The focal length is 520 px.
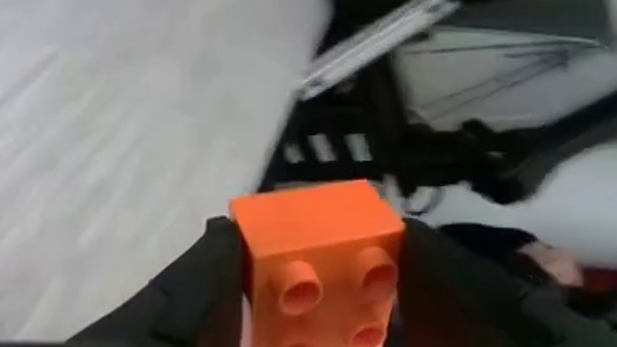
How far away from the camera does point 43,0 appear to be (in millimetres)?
205

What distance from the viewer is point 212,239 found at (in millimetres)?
94

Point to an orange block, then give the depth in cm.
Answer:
(318, 298), 9.7 cm

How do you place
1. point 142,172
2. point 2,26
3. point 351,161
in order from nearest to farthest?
point 2,26 → point 142,172 → point 351,161

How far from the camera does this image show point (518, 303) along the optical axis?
0.238ft

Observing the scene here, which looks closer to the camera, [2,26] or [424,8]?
[2,26]

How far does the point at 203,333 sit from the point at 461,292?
0.120 ft

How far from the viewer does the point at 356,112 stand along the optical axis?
0.56m

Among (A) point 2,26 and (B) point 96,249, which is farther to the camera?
(B) point 96,249

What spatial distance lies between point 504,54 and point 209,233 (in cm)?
178.4

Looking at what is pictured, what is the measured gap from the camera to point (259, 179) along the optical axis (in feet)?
1.19

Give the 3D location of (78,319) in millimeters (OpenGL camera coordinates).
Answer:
(-101, -64, -218)

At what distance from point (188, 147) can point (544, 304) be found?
243mm

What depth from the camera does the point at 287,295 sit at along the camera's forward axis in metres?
0.10

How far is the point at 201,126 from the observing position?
30.3cm

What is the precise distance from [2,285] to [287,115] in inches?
10.11

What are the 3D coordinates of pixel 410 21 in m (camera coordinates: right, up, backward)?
(0.085, 0.129, -0.442)

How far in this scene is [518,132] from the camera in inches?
21.30
